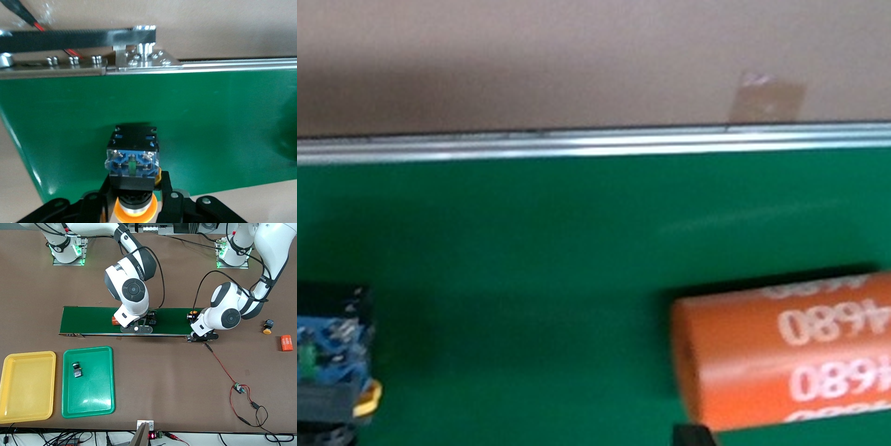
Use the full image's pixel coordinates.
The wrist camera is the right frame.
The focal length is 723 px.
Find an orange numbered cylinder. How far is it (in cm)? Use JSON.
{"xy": [814, 351], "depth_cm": 23.6}
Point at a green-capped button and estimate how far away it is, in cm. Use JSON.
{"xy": [310, 370], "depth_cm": 23.2}
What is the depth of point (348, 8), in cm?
29.5
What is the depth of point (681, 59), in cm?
30.2
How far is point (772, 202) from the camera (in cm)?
24.7
